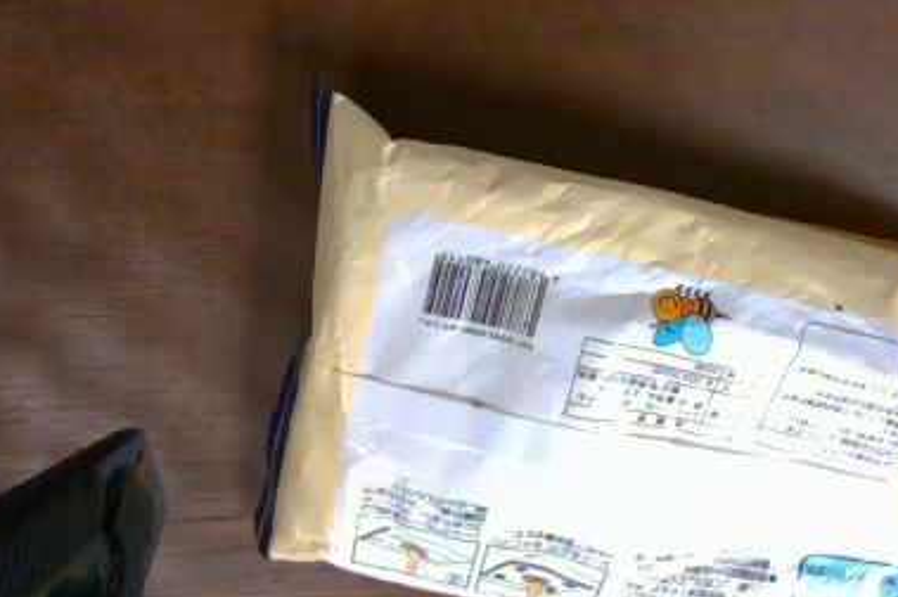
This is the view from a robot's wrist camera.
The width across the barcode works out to 0.6 in.
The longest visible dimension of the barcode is 1.0 in.
